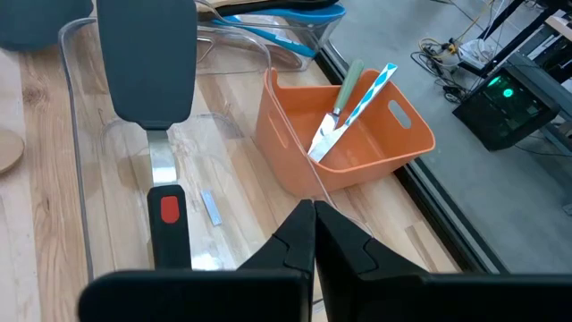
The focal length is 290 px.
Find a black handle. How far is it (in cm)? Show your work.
Location: (165, 196)
Opposite edges: (150, 229), (187, 225)
Size in pixels = sqrt((187 - 150)^2 + (229 - 225)^2) = 37 px
True size ≈ 2.6 cm
Distance from the camera = focal length * true size / size in pixels = 290 * 2.6 / 37 = 20.4 cm
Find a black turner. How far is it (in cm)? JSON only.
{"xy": [147, 27], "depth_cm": 24.6}
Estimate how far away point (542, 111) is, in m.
2.08
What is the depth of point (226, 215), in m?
0.29
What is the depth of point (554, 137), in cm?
280.2
